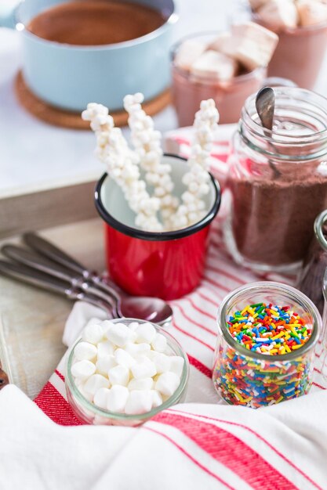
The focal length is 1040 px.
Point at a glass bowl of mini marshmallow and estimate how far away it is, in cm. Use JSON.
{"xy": [125, 372], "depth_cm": 61.7}
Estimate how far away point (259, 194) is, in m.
0.687
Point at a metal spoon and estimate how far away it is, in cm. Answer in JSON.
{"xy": [121, 301], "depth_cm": 70.8}
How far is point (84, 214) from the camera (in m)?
0.790
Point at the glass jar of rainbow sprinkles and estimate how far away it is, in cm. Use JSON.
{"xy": [266, 344], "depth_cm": 61.9}
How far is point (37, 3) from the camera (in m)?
0.836
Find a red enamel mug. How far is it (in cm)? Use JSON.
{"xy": [154, 250], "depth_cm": 68.8}
